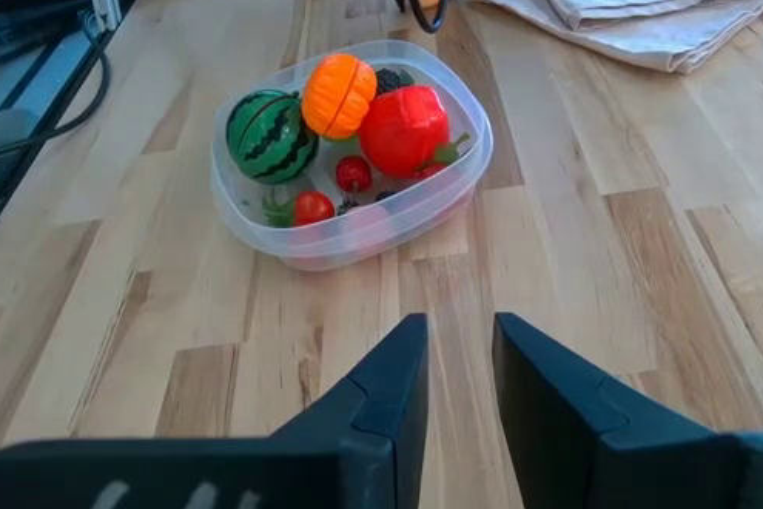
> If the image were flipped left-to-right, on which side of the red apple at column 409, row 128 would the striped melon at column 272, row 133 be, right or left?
right
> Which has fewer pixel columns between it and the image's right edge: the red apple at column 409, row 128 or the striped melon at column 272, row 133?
the red apple
